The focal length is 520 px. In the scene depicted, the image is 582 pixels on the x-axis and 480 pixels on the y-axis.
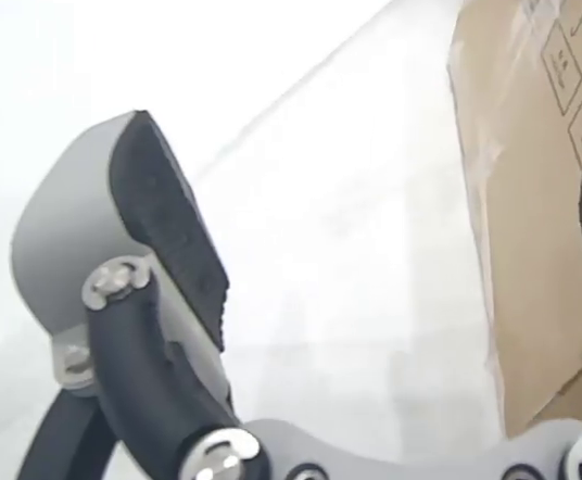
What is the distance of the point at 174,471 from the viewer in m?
0.078

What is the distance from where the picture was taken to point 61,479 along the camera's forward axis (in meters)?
0.089

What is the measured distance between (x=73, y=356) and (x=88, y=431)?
0.011m

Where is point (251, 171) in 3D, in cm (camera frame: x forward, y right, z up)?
(26.9, -2.0, 3.4)

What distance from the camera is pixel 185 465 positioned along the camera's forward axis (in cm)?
7.3

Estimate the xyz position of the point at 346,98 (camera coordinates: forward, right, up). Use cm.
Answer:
(29.6, 3.1, 8.1)

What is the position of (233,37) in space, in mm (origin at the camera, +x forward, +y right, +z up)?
(332, -39, 129)

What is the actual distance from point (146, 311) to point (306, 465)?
34 mm

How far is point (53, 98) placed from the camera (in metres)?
0.297

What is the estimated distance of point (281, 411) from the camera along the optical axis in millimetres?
209

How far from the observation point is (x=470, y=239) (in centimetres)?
24.6

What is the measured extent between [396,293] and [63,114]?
195 mm

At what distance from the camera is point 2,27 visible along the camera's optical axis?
326 mm

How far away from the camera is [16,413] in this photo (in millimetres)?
214

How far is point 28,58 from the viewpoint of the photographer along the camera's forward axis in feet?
1.028

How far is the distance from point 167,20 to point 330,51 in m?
0.108
